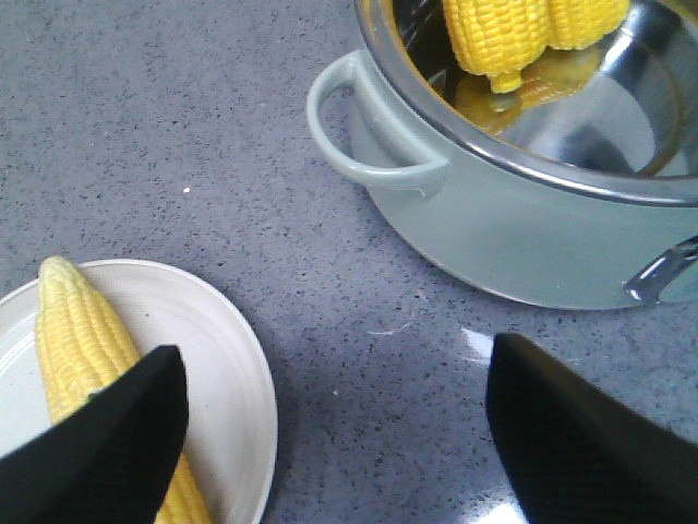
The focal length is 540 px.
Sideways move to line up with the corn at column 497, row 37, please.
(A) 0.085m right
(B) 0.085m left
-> (A) 0.085m right
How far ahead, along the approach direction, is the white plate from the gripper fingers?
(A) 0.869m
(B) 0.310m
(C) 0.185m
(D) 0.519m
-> (C) 0.185m
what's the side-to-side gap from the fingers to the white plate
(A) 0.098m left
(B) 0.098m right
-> (A) 0.098m left
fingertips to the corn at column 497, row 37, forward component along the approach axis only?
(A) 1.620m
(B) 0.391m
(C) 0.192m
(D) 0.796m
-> (C) 0.192m
